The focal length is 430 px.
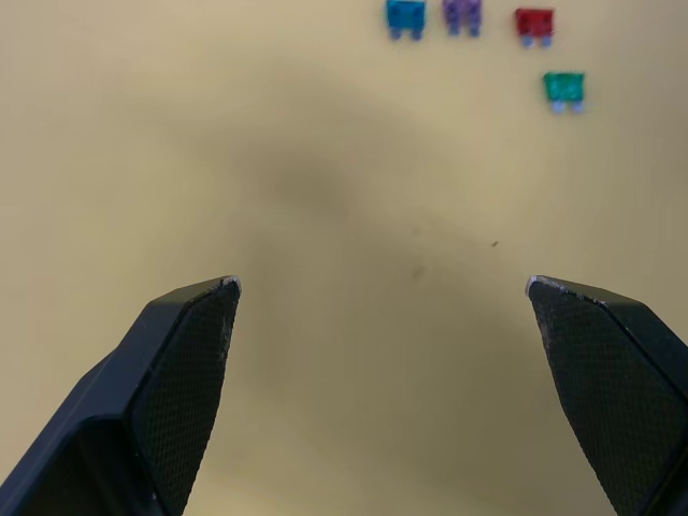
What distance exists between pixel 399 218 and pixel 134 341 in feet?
0.371

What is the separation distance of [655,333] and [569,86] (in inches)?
6.28

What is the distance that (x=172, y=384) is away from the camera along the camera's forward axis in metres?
0.066

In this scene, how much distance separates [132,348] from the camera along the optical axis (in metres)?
0.064

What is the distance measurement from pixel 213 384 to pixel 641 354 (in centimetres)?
7.5

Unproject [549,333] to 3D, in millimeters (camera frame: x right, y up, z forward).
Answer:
(45, -17, 92)

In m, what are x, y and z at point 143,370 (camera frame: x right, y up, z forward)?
(-0.029, -0.017, 0.061)

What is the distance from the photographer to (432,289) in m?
0.151

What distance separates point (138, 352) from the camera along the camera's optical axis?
6.3cm

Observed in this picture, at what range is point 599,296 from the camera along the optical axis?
0.078m

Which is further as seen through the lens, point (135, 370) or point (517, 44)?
point (517, 44)

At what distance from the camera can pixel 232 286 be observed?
0.098m

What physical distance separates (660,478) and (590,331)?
25mm

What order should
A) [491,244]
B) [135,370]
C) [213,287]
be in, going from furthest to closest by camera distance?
[491,244] > [213,287] > [135,370]

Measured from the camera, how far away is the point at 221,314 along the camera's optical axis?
0.090 metres

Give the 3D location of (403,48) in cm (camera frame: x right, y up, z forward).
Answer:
(2.6, 9.2, 18.9)

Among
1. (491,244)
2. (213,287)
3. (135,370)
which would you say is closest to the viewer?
(135,370)

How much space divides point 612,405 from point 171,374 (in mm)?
73

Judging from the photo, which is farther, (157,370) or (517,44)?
(517,44)

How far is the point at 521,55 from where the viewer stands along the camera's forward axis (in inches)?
7.64

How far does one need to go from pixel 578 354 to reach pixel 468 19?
0.562 feet

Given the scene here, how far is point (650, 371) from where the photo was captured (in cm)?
6.3

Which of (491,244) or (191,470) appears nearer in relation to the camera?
(191,470)
